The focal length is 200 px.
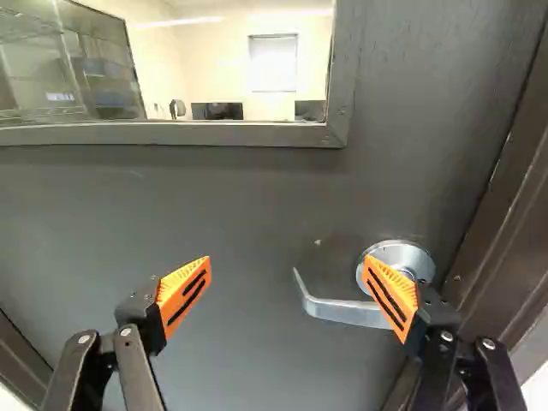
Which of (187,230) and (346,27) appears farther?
(187,230)

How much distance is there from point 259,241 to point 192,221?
0.087 metres

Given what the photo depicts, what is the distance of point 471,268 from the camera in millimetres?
203

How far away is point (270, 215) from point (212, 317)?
0.216 m

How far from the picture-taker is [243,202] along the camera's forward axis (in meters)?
0.234

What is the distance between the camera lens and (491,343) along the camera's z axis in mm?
97

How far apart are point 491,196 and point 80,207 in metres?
0.472

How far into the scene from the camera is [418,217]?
0.685 feet

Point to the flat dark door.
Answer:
(241, 197)

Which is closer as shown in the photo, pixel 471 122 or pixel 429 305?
pixel 429 305

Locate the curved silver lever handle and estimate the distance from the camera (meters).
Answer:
[343,312], 0.203 meters

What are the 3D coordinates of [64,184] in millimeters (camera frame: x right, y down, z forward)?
(-282, -38, 262)

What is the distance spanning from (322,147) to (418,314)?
15.0cm

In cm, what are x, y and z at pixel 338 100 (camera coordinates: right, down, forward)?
(4.8, -9.5, 17.1)

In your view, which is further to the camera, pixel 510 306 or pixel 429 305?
pixel 510 306

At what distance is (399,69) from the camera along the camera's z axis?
158 mm

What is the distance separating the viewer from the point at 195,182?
23.2cm

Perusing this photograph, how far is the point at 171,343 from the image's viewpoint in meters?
0.385

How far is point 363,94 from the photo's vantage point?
0.556 ft
